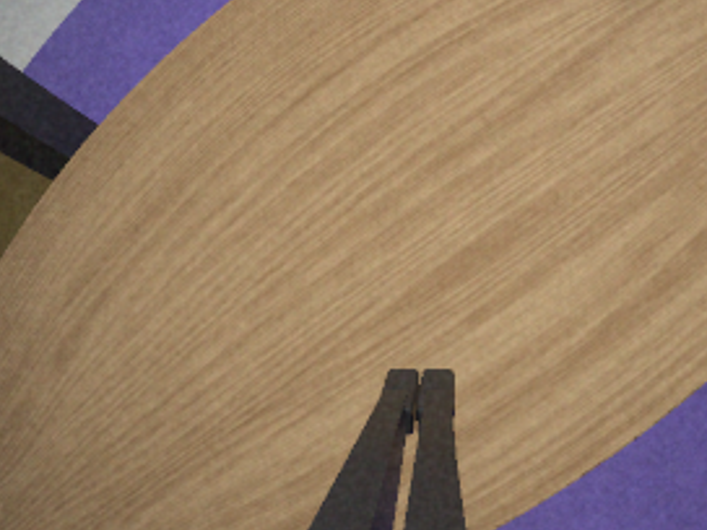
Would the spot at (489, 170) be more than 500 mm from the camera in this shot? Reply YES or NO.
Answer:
NO.
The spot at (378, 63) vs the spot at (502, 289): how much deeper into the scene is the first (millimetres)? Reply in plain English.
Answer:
Approximately 99 mm.
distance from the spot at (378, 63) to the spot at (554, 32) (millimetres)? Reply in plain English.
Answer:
About 153 mm, straight-line.
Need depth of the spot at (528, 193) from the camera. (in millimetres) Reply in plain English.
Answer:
Approximately 278 mm.
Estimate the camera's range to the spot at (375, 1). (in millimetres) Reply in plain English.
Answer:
398 mm, roughly.
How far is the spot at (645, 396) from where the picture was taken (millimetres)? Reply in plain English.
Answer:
The spot at (645, 396) sits about 213 mm away.
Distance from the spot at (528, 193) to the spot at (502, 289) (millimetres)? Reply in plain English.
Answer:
approx 67 mm
